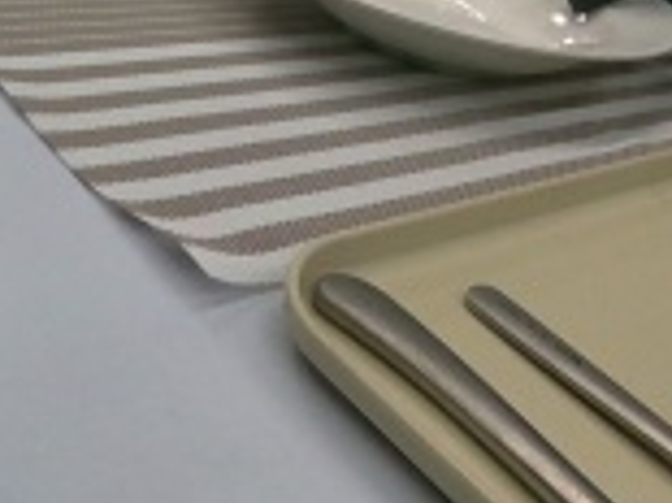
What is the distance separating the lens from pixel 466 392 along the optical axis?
0.219 m

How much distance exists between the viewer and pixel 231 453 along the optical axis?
0.196 m

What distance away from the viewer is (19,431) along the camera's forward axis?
18.8 centimetres

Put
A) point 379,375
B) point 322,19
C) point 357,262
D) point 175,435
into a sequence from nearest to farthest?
point 175,435, point 379,375, point 357,262, point 322,19

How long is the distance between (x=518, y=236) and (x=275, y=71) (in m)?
0.130

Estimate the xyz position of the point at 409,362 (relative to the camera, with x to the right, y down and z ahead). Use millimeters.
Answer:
(17, 27, 226)

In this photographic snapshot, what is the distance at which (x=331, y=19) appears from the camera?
0.447 m

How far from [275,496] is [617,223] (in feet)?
0.606

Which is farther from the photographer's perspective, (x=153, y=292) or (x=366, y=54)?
(x=366, y=54)

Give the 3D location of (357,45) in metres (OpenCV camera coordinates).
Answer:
(0.009, -0.092, 0.425)

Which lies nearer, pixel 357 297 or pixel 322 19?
pixel 357 297

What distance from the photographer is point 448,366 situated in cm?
22.6

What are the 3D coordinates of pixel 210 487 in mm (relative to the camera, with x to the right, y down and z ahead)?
(-26, 48, 188)

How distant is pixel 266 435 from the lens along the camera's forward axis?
0.204 metres

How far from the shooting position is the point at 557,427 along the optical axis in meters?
0.226

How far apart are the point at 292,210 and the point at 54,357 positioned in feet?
0.332

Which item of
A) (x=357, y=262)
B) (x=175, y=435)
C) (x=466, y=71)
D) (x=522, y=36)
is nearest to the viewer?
(x=175, y=435)

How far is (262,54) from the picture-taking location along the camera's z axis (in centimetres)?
39.0

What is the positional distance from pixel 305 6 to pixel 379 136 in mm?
136

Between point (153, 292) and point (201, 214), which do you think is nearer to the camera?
point (153, 292)

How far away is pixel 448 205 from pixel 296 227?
0.151 feet

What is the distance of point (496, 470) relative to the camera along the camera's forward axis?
206 millimetres

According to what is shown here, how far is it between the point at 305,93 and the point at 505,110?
3.47 inches
